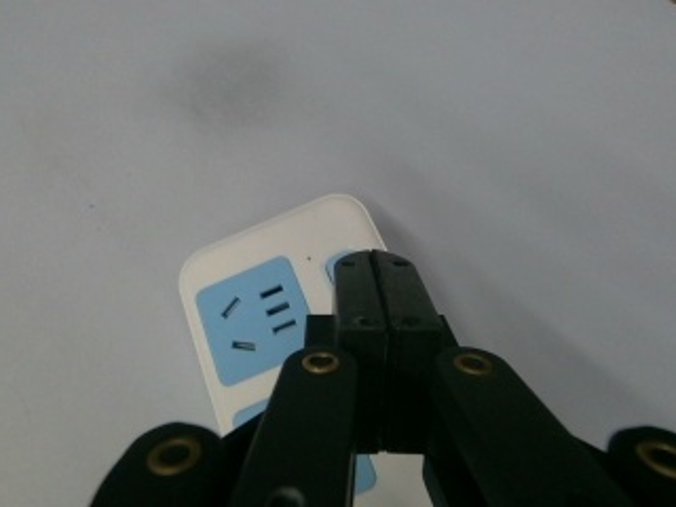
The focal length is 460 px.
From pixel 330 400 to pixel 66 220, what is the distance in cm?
18.9

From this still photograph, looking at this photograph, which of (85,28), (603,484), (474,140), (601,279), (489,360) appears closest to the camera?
(603,484)

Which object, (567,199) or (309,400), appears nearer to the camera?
(309,400)

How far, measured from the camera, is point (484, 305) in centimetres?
17.0

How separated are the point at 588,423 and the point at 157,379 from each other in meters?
0.15

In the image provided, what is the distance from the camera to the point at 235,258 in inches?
6.14

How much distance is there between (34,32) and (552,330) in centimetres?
30.0

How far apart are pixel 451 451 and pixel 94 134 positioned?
0.22 meters

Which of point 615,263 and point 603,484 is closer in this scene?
point 603,484

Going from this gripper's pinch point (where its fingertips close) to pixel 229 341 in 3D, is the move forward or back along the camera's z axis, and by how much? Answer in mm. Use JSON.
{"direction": "forward", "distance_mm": 33}

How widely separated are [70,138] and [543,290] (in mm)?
223

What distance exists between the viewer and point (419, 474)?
0.12m

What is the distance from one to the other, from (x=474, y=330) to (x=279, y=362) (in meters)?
0.07

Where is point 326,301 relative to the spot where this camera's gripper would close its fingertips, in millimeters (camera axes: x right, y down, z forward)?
(-9, 9, 34)

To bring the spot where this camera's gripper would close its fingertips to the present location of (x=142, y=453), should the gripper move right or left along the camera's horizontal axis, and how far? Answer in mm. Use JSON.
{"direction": "left", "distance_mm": 29}

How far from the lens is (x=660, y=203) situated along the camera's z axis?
175 millimetres

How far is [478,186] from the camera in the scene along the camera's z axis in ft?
0.61

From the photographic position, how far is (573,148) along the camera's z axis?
18.7cm

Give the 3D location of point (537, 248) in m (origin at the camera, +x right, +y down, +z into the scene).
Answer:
(0.075, -0.002, 0.175)

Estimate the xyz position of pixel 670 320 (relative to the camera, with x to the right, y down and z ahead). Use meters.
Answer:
(0.115, 0.023, 0.161)

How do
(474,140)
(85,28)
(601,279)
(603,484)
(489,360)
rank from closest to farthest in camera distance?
(603,484)
(489,360)
(601,279)
(474,140)
(85,28)

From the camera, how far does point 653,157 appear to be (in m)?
0.18

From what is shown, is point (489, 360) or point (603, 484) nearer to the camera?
point (603, 484)

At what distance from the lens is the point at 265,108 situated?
21.1cm

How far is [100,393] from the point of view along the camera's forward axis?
0.569 feet

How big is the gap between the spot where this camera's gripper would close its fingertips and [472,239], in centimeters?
8.2

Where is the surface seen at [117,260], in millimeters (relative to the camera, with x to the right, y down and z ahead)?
(-94, 3, 193)
